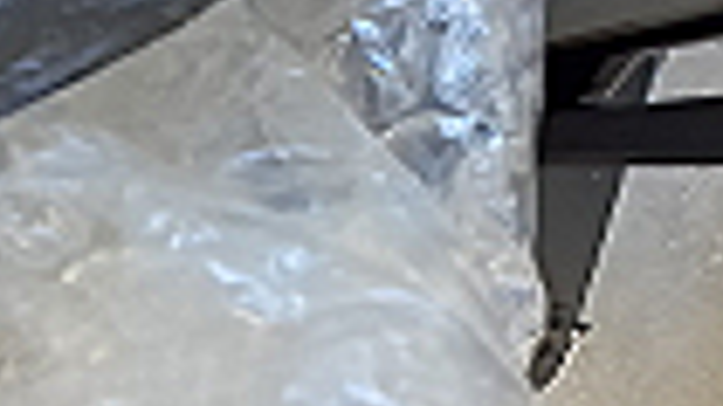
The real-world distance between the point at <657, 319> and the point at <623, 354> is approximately 8.8 centimetres.
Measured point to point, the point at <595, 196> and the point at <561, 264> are 6.9 centimetres apart.
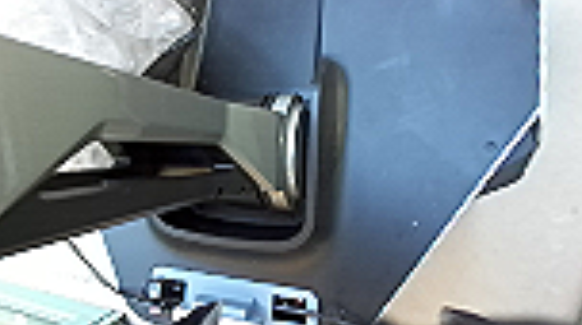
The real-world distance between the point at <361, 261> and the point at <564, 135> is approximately 42.8 centimetres.
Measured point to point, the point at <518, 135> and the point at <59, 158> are 39.5 centimetres apart.
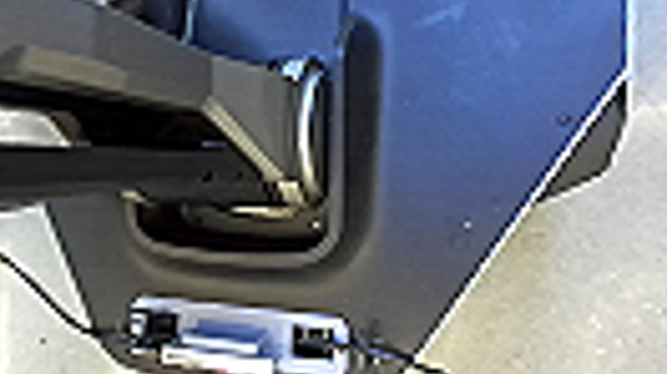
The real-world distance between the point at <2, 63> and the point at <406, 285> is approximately 32.5 centimetres.
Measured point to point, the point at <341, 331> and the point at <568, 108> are 26.6 centimetres apart.
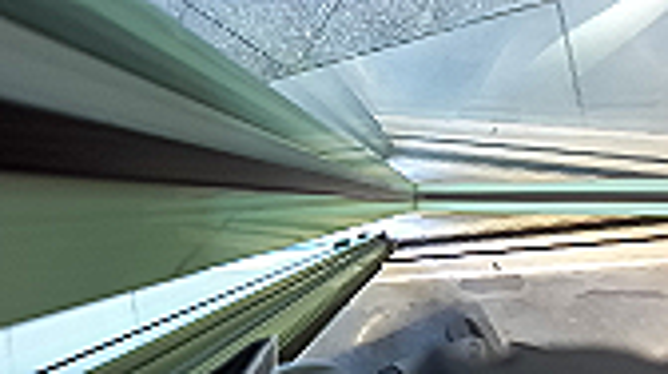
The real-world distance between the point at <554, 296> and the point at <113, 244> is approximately 99.8 centimetres.
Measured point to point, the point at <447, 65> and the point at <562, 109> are 31.8 centimetres apart.
